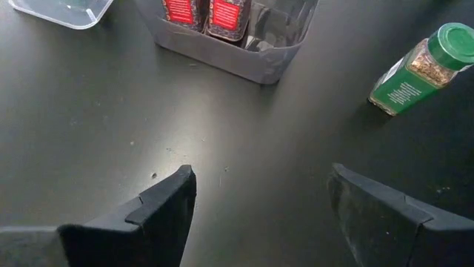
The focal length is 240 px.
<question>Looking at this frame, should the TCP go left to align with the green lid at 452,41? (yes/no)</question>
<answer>No</answer>
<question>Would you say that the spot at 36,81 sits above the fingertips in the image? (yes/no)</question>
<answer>Yes</answer>
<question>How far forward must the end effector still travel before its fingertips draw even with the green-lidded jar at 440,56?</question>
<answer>14.4 centimetres</answer>
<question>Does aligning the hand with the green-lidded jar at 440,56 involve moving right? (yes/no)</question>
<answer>Yes</answer>
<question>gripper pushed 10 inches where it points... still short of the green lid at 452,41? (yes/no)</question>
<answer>No</answer>
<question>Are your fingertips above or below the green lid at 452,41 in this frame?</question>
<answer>Below</answer>
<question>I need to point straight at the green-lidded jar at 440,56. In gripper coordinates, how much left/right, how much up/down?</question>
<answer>Right by 18.2 centimetres, up by 4.9 centimetres</answer>
